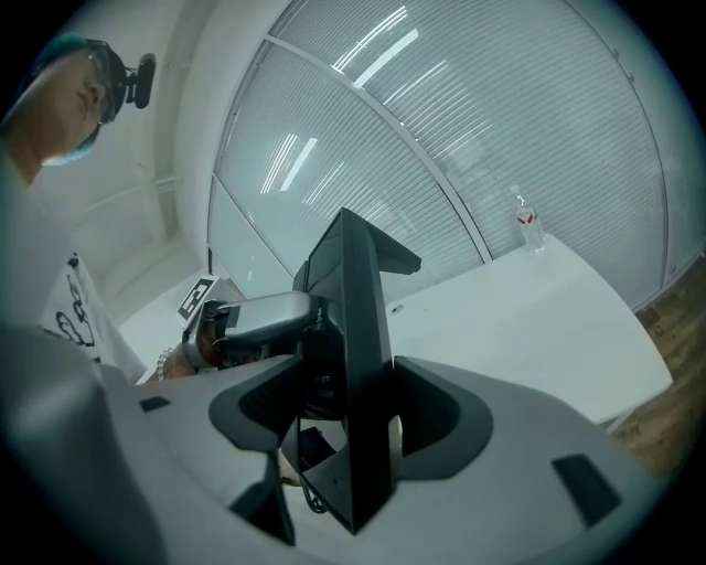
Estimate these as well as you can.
The range from the camera to the spot at x=480, y=339 is 36.5 centimetres.
The camera is separated from the spot at x=334, y=195 by 76.7 centimetres.
The range from the camera to the spot at x=495, y=372 is 26.8 centimetres.
Measured in 3D, the distance from the spot at x=247, y=267 to the spot at x=334, y=195 is 124.2 centimetres.
